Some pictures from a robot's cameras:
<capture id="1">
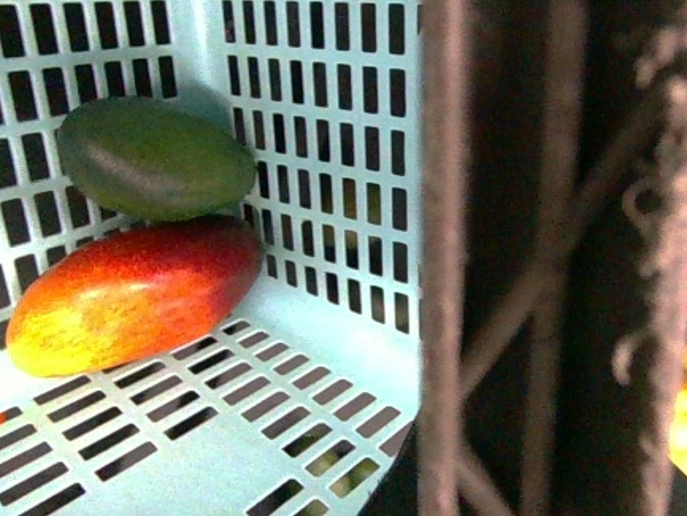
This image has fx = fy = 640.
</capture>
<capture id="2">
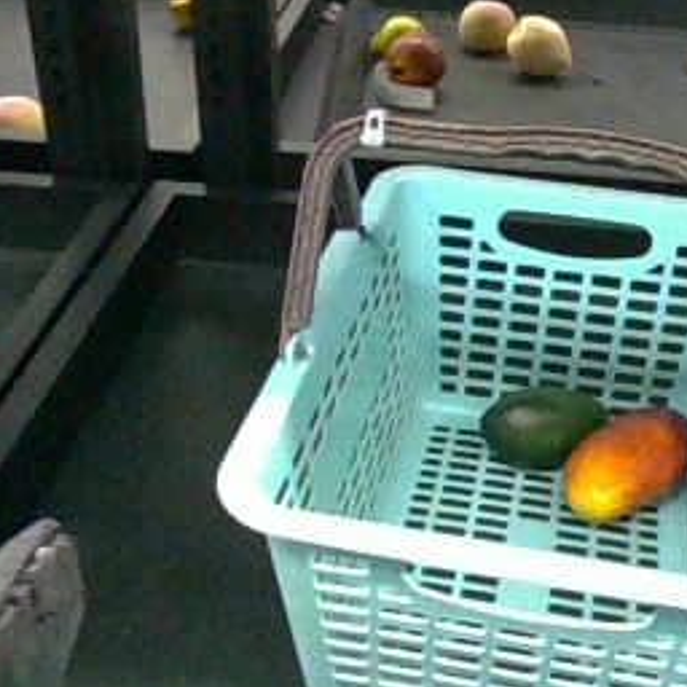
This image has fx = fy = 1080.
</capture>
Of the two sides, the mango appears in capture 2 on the right.
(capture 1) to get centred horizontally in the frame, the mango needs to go right.
